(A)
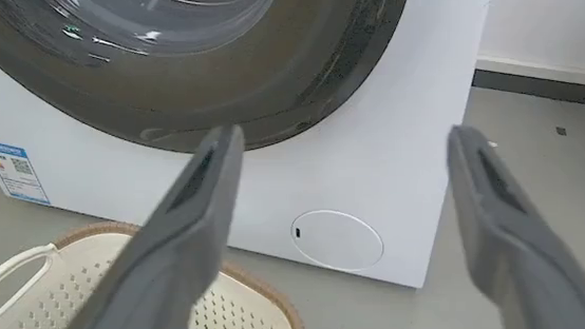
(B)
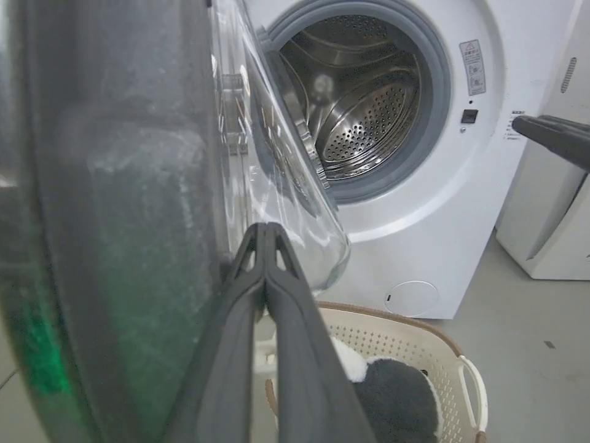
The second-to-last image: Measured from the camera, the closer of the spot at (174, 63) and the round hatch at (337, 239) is the spot at (174, 63).
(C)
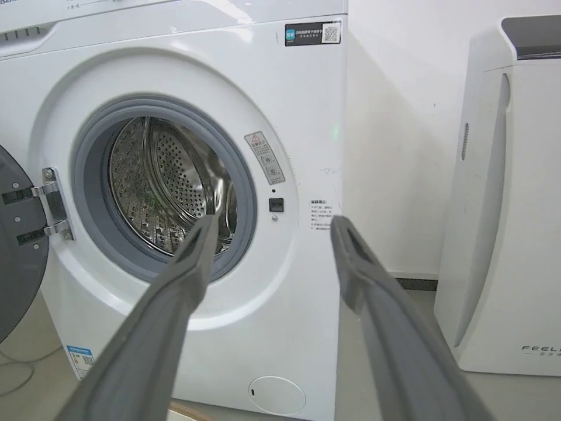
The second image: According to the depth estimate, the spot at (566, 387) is 60.9 centimeters from the camera.
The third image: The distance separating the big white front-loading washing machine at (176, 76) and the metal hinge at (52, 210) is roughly 34.0 centimeters.
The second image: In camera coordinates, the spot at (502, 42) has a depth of 42.7 centimeters.
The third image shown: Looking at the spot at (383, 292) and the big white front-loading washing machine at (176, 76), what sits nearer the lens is the spot at (383, 292).
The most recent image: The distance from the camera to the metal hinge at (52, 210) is 49.7 centimeters.
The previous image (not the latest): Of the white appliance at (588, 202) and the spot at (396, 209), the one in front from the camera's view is the spot at (396, 209).
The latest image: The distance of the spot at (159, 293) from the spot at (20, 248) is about 55.6 centimeters.
